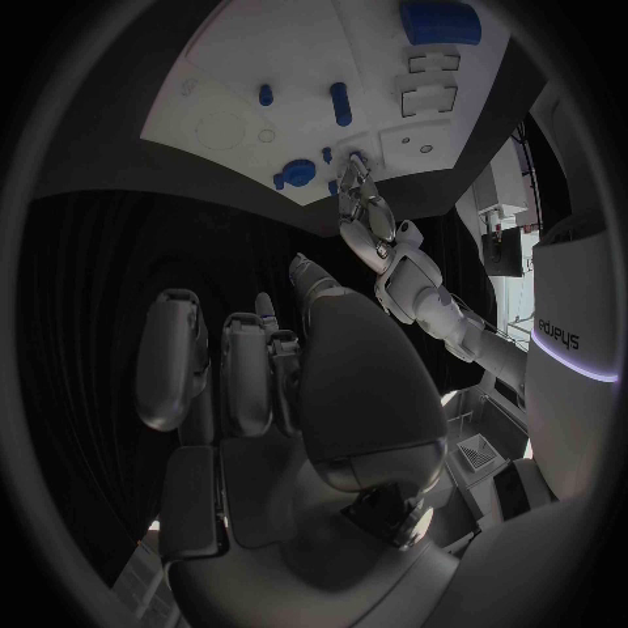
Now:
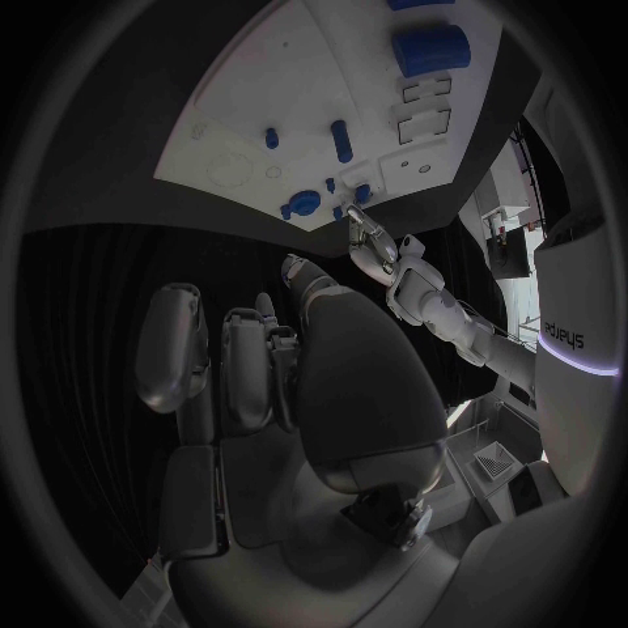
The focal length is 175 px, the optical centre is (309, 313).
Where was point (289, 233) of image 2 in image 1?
[282, 206]
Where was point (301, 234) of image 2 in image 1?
[294, 208]
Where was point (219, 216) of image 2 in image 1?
[208, 183]
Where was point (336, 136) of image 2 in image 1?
[336, 101]
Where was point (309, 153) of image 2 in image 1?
[305, 116]
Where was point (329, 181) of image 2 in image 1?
[325, 150]
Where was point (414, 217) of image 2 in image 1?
[411, 201]
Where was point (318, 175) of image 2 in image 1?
[314, 143]
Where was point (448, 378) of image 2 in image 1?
[436, 368]
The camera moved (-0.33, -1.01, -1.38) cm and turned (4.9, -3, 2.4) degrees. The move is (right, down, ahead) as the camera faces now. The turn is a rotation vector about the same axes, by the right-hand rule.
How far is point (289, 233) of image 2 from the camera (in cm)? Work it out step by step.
Match in image 1: (282, 206)
Lens distortion: too large to triangulate
Depth by eye ≈ 48.5 cm
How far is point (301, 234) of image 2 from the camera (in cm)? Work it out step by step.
Match in image 1: (294, 208)
Lens distortion: too large to triangulate
Depth by eye ≈ 51.5 cm
